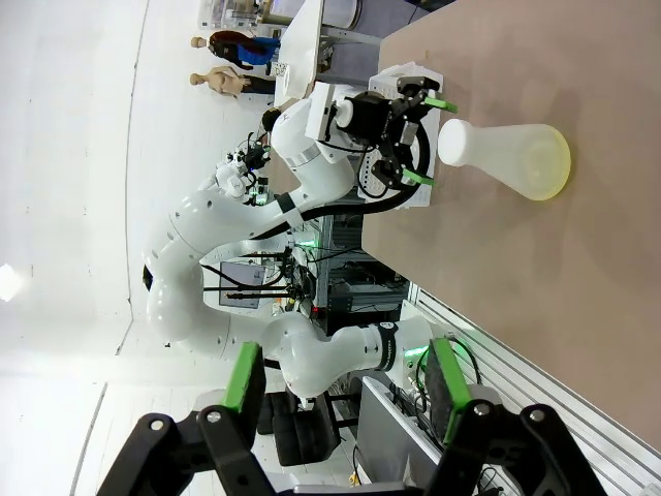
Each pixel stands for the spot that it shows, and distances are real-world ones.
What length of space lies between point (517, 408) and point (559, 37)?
0.657m

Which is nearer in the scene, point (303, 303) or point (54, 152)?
point (303, 303)

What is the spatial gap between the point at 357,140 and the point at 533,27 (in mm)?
329

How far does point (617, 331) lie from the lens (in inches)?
13.13

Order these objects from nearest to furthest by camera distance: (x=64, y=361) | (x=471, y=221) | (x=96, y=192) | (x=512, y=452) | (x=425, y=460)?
(x=512, y=452) < (x=471, y=221) < (x=425, y=460) < (x=64, y=361) < (x=96, y=192)

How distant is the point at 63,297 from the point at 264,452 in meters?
2.948

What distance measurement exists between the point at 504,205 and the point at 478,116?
16.8 cm

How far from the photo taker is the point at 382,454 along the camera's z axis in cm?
103.9

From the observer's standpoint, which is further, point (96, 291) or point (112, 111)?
point (96, 291)

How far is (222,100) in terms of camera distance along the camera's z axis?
11.753 ft

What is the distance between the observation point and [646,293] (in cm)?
30.0

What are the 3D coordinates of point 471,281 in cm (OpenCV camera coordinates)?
(23.5, 4.4, 60.2)

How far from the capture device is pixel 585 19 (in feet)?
1.100

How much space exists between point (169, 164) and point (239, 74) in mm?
1183

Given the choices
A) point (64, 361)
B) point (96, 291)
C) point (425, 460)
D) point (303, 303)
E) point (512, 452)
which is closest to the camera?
point (512, 452)

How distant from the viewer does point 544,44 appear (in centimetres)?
41.3

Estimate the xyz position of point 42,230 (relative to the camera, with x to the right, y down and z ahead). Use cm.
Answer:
(-325.8, -27.4, 331.4)

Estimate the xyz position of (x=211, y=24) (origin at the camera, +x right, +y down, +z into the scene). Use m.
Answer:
(-1.227, -2.339, 3.150)

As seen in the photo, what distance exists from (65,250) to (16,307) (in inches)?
44.32

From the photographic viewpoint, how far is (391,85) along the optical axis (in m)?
0.800

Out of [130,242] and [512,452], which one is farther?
[130,242]

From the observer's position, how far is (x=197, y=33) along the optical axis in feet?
10.647

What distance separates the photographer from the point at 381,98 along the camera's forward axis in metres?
0.497
